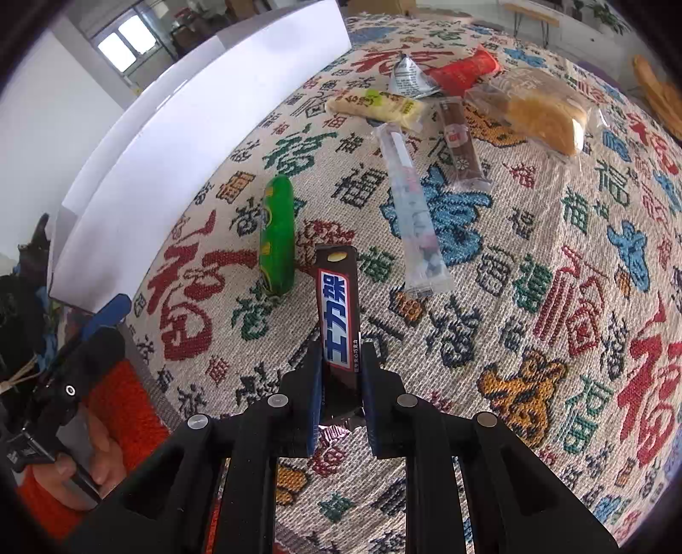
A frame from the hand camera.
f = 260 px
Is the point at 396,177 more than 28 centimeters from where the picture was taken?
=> No.
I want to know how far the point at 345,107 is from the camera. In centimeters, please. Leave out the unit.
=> 21
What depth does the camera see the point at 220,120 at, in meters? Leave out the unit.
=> 0.22
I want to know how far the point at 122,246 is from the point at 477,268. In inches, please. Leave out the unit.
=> 12
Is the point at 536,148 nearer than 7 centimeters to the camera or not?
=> No.
